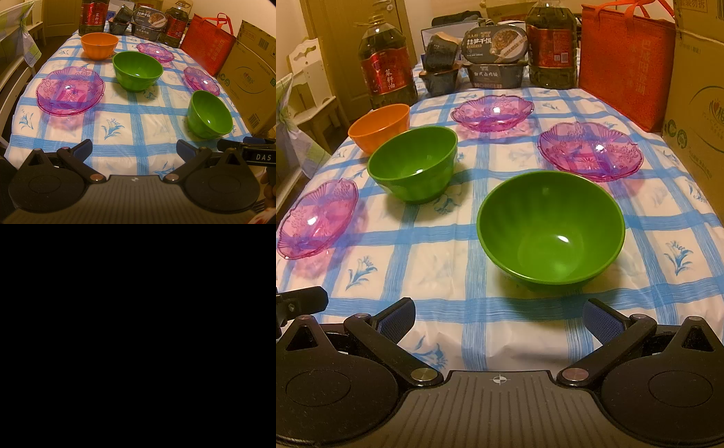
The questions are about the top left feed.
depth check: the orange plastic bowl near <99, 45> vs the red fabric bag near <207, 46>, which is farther It's the red fabric bag.
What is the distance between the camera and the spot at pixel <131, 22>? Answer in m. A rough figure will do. The camera is 0.68 m from the spot at pixel <131, 22>.
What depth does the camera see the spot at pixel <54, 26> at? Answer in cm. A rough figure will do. It's 147 cm away.
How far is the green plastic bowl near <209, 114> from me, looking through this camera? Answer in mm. Roughly 351 mm from the viewpoint.
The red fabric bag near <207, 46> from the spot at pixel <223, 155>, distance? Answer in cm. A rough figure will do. ~74 cm
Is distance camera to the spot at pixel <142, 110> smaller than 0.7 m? Yes
